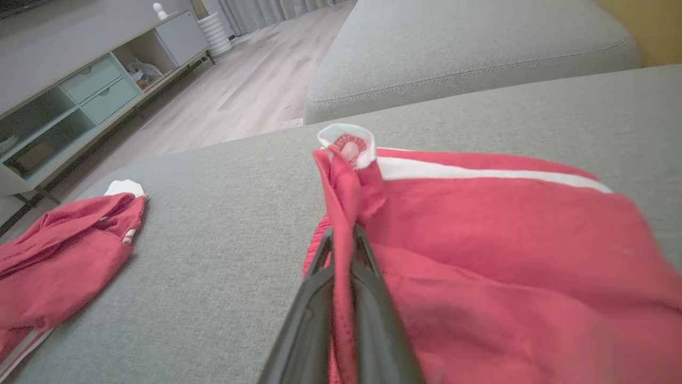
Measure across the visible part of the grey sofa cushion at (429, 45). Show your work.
Physical size ≈ 50.4 cm
Endpoints: (320, 64), (609, 15)
Apparent size = √((609 - 320)² + (64 - 15)²) = 293 px
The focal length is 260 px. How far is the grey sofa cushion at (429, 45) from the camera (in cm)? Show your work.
Distance from the camera = focal length · physical size / apparent size = 260 · 50.4 / 293 = 44.7 cm
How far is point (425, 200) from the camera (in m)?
0.148
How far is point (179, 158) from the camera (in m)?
0.412
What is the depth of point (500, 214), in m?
0.136
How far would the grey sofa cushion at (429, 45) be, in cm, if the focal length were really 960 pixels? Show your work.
Distance from the camera = focal length · physical size / apparent size = 960 · 50.4 / 293 = 165.1 cm
